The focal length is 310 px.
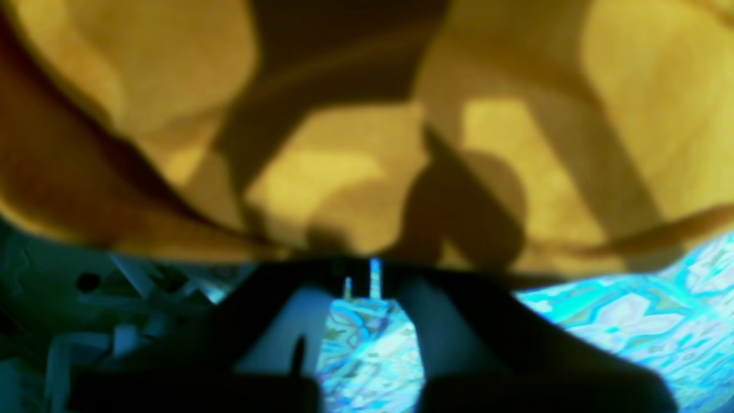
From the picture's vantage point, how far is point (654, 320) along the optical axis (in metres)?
0.185

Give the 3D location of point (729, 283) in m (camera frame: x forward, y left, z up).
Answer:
(0.163, -0.193, -0.040)

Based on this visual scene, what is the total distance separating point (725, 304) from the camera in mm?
176

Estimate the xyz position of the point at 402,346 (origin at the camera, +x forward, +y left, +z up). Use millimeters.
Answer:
(185, -21, -82)

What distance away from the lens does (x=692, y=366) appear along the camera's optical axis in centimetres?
22.8

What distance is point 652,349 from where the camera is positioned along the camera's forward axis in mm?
207

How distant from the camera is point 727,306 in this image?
0.585 ft

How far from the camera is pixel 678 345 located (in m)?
0.205

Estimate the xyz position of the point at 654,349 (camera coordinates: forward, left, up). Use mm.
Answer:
(207, -193, -95)

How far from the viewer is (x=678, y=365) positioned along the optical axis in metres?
0.225

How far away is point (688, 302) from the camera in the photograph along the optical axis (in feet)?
0.569

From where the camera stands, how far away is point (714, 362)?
8.88 inches
